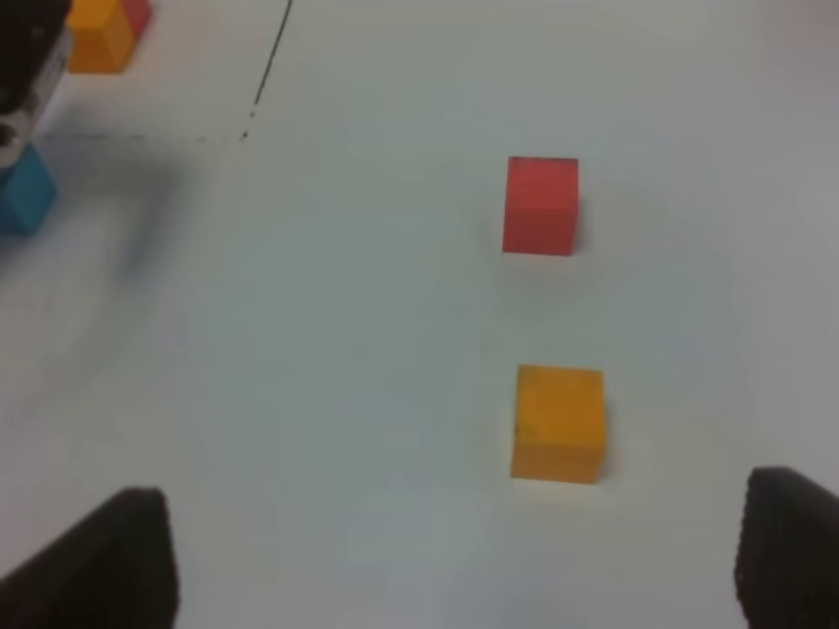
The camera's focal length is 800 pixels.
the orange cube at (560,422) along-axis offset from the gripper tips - 209mm.
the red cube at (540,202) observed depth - 439mm.
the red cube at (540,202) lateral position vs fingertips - Right 73mm.
